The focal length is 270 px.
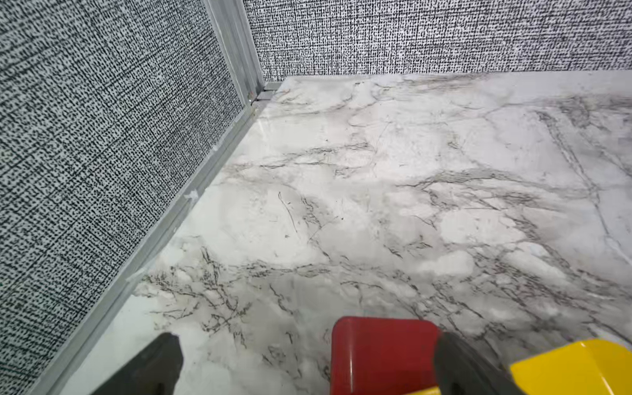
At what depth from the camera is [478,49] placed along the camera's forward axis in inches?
14.21

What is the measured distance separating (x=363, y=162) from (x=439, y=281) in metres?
0.12

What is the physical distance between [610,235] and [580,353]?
0.10 metres

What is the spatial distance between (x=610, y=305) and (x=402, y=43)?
34.6cm

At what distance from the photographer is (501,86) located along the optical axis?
1.036 feet

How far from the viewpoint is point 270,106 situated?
376 millimetres

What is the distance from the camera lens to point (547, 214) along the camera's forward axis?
8.22 inches

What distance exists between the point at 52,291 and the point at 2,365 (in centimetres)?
5.8

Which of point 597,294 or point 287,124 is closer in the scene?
point 597,294

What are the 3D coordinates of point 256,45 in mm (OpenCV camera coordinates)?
(-104, -246, 451)

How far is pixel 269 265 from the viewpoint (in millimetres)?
212

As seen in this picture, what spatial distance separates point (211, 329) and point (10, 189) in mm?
201

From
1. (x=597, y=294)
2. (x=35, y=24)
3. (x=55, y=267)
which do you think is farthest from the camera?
(x=55, y=267)

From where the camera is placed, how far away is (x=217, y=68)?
0.40m

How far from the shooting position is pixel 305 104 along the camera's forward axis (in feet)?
1.18

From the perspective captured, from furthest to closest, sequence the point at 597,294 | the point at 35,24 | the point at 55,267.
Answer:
the point at 55,267 > the point at 35,24 > the point at 597,294

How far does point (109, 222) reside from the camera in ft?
0.93

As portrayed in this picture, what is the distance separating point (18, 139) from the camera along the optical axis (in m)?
0.21

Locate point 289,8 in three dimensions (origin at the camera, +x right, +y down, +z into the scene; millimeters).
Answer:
(-42, -271, 403)

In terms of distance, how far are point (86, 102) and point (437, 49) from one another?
0.42 metres

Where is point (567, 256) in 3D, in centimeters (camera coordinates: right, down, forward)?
(16.7, 3.7, 18.8)

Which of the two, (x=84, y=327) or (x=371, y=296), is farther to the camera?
(x=84, y=327)

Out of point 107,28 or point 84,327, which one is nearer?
point 84,327
